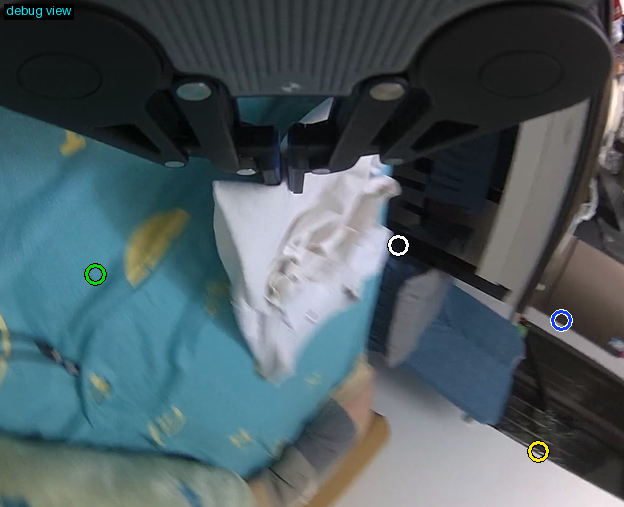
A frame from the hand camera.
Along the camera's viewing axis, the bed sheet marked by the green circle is twenty-one centimetres out.
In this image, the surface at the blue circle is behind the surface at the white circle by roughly fifty-two centimetres.
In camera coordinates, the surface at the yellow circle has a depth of one hundred two centimetres.
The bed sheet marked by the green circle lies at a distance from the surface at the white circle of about ninety-eight centimetres.
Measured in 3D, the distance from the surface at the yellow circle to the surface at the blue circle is ninety-two centimetres.
